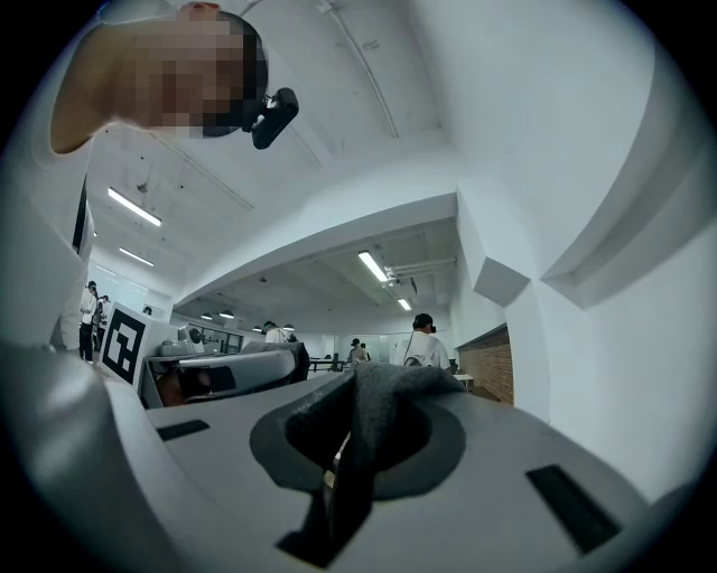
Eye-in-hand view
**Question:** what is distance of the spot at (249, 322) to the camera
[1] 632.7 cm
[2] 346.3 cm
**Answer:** 1

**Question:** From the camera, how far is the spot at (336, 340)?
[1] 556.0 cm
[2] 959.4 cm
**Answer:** 1

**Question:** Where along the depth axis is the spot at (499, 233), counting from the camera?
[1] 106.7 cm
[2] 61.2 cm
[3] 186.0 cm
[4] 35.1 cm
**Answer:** 2

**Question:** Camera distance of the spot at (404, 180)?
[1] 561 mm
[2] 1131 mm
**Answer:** 2

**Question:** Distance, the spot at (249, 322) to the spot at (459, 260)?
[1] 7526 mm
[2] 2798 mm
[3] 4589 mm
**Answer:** 1

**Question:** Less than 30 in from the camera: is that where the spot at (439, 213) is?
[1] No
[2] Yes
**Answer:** 1

